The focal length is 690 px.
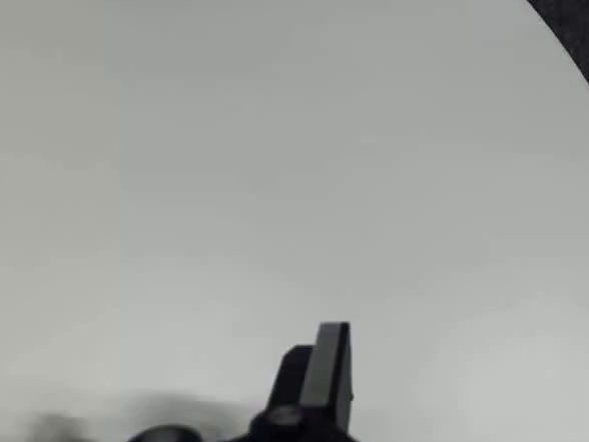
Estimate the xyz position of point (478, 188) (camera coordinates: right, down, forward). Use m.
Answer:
(0.141, -0.025, 0.515)

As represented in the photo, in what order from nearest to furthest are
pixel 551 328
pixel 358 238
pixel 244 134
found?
1. pixel 244 134
2. pixel 358 238
3. pixel 551 328

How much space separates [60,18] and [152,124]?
0.263ft

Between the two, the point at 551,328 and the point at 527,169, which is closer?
the point at 527,169

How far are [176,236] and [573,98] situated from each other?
0.307 metres

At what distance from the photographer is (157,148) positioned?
48.5 cm

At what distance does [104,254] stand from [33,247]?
4.6cm

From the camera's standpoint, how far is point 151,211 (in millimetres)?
507

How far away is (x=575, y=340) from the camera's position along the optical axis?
0.600 meters

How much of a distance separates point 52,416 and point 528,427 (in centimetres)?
43.5

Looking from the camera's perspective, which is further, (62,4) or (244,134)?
(244,134)

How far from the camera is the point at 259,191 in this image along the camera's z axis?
1.660 ft

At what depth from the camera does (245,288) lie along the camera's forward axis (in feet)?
1.784

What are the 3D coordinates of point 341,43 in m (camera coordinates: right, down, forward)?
(0.032, -0.116, 0.459)

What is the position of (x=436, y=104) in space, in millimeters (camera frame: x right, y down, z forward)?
(101, -82, 481)

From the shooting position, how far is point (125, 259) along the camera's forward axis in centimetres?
52.5

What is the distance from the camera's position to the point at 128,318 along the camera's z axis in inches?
21.61

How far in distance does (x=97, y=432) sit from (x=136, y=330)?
0.114 metres

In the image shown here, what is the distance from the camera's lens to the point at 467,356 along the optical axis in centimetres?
59.6

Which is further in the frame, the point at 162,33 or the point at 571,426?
the point at 571,426

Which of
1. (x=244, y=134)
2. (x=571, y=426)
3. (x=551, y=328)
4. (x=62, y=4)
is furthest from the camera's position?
(x=571, y=426)

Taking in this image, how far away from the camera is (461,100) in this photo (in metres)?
0.481

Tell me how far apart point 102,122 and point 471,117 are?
0.822ft
